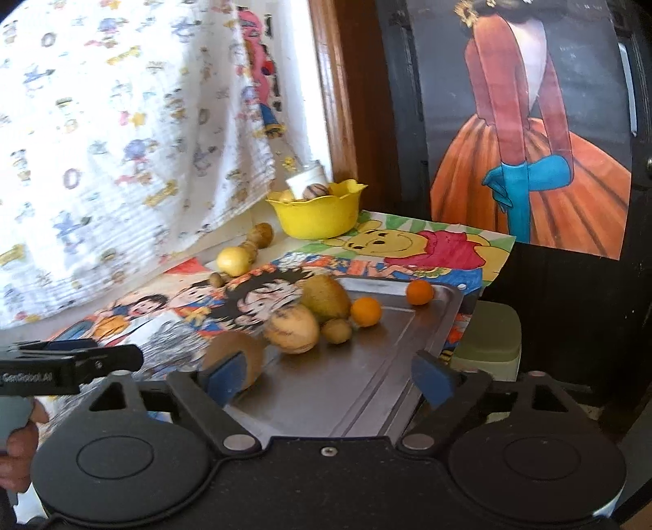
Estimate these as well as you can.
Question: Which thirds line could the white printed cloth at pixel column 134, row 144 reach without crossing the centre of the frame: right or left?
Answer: Left

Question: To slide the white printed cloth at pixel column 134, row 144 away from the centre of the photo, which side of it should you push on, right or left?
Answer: Right

